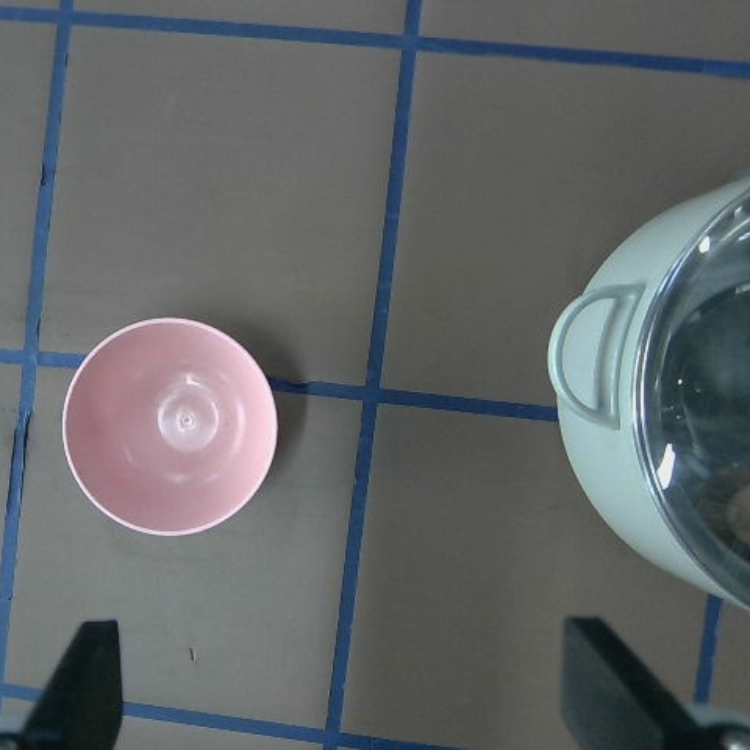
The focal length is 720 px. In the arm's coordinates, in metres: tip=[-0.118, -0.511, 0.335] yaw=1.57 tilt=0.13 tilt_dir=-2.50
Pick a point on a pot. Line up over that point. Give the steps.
Pot: at (663, 352)
Where the gripper would land: (338, 460)
Error right in the picture ≈ 0.161 m
Error up in the picture ≈ 0.069 m
Picture right, in the arm's axes = (cos(yaw), sin(yaw)) = (cos(1.57), sin(1.57)) = (0.001, 1.000)
Picture up, in the arm's axes = (-sin(yaw), cos(yaw)) = (-1.000, 0.001)
Move = error right · picture right + error up · picture up = 0.161 · (0.001, 1.000) + 0.069 · (-1.000, 0.001) = (-0.069, 0.161) m
New position = tip + move = (-0.118, -0.511) + (-0.069, 0.161) = (-0.187, -0.350) m
Distance to move = √((-0.069)² + 0.161²) = 0.175 m
Already lined up (within 0.02 m)? 0.175 ≥ 0.02, so no
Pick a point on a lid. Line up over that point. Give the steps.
Lid: at (705, 422)
Where the gripper would land: (338, 460)
Error right in the picture ≈ 0.221 m
Error up in the picture ≈ 0.028 m
Picture right, in the arm's axes = (cos(yaw), sin(yaw)) = (cos(1.57), sin(1.57)) = (0.001, 1.000)
Picture up, in the arm's axes = (-sin(yaw), cos(yaw)) = (-1.000, 0.001)
Move = error right · picture right + error up · picture up = 0.221 · (0.001, 1.000) + 0.028 · (-1.000, 0.001) = (-0.028, 0.221) m
New position = tip + move = (-0.118, -0.511) + (-0.028, 0.221) = (-0.146, -0.290) m
Distance to move = √((-0.028)² + 0.221²) = 0.223 m
Already lined up (within 0.02 m)? 0.223 ≥ 0.02, so no
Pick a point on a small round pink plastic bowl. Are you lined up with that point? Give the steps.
Small round pink plastic bowl: at (171, 413)
Where the gripper would land: (338, 460)
Error right in the picture ≈ -0.114 m
Error up in the picture ≈ 0.034 m
Picture right, in the arm's axes = (cos(yaw), sin(yaw)) = (cos(1.57), sin(1.57)) = (0.001, 1.000)
Picture up, in the arm's axes = (-sin(yaw), cos(yaw)) = (-1.000, 0.001)
Move = error right · picture right + error up · picture up = -0.114 · (0.001, 1.000) + 0.034 · (-1.000, 0.001) = (-0.034, -0.114) m
New position = tip + move = (-0.118, -0.511) + (-0.034, -0.114) = (-0.152, -0.625) m
Distance to move = √((-0.034)² + (-0.114)²) = 0.119 m
Lined up (within 0.02 m)? 0.119 ≥ 0.02, so no
